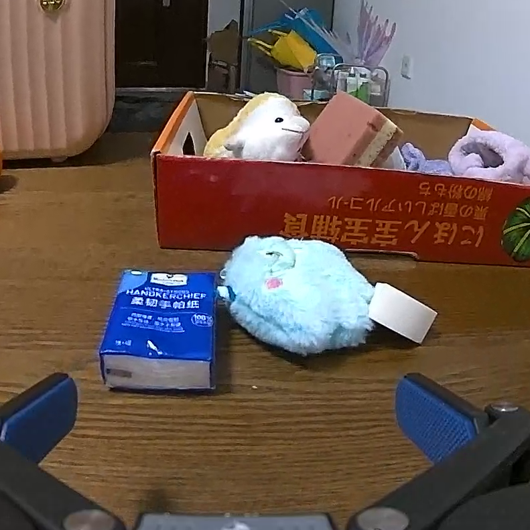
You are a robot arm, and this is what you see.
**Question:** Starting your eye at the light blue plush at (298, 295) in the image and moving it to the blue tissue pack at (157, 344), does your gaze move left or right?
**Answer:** left

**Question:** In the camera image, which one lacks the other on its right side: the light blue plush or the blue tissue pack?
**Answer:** the light blue plush

